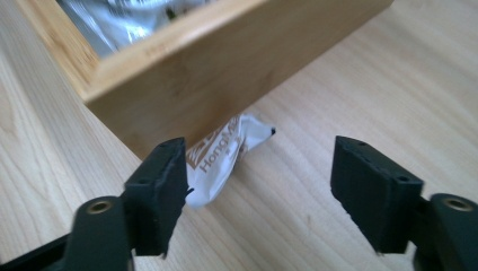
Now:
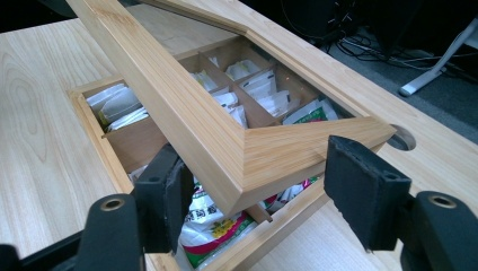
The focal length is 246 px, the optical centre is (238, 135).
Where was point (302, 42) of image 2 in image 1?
out of view
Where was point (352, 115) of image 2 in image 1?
out of view
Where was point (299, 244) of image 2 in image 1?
[311, 82]
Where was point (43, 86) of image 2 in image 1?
out of view
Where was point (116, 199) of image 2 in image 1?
on the gripper
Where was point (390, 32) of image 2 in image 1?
out of view
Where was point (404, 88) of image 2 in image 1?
out of view
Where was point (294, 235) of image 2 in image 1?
[304, 72]
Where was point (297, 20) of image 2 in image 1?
out of view
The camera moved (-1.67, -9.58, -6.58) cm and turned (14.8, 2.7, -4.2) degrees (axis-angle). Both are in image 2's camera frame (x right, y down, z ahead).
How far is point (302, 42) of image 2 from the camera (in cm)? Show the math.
Same point in image 1: out of view, so can't triangulate
Estimated depth ≈ 49.2 cm
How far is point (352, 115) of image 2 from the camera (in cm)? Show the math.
Same point in image 1: out of view, so can't triangulate
Estimated depth ≈ 25.7 cm
